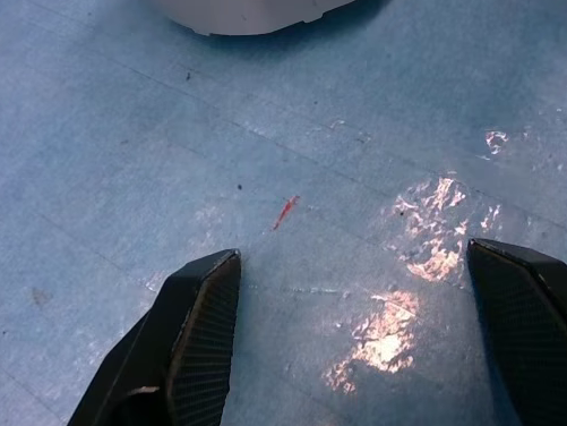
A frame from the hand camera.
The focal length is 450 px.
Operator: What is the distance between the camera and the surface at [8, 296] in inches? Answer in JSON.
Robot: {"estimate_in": 4.8}
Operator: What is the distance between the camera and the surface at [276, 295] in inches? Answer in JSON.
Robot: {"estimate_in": 4.2}
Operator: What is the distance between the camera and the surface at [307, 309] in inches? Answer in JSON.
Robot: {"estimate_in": 4.1}
